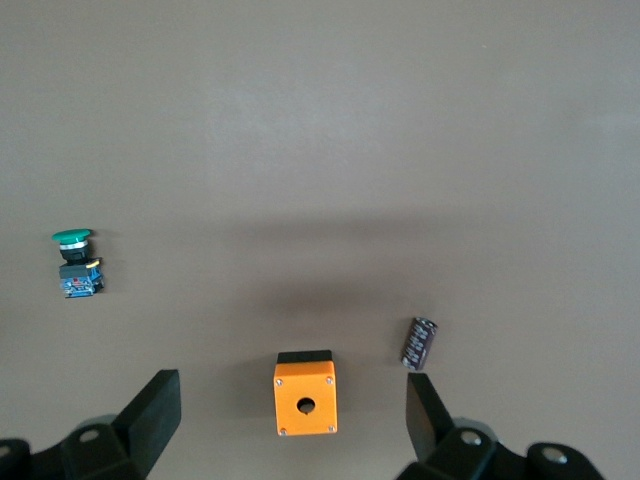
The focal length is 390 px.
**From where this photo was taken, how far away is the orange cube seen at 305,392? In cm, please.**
It's roughly 45.3 centimeters from the lens.

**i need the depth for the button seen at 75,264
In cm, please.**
The button seen at 75,264 sits about 45.3 centimeters away.

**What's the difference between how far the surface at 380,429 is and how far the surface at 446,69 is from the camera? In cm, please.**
Around 9.2 centimeters deeper.

